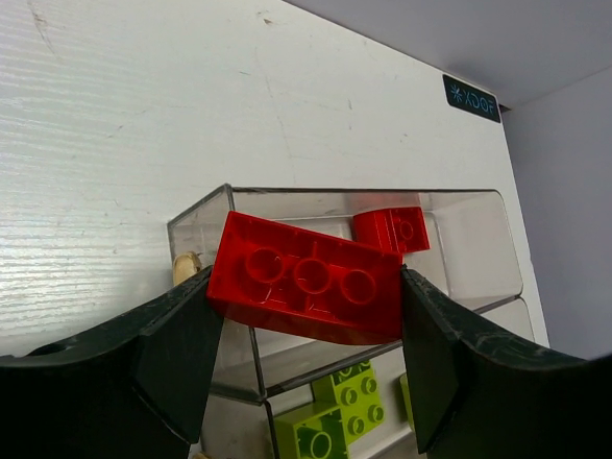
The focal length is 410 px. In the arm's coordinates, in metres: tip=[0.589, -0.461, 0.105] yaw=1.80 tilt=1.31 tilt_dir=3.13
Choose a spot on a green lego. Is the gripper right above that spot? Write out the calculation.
Green lego: pixel (309, 431)
Going straight down, the gripper lands at: (311, 277)
Error right in the image ~ 0.049 m
Error up in the image ~ -0.061 m
Image right, in the arm's axes = (cos(yaw), sin(yaw)) = (cos(1.80), sin(1.80)) = (-0.227, 0.974)
Image up, in the arm's axes = (-sin(yaw), cos(yaw)) = (-0.974, -0.227)
Move = error right * image right + error up * image up = 0.049 * (-0.227, 0.974) + (-0.061) * (-0.974, -0.227) = (0.048, 0.062) m
Goal = tip + move = (0.589, -0.461) + (0.048, 0.062) = (0.637, -0.399) m
Distance to move = sqrt(0.048**2 + 0.062**2) = 0.078 m
Lined up (within 0.02 m)? 0.078 >= 0.02, so no
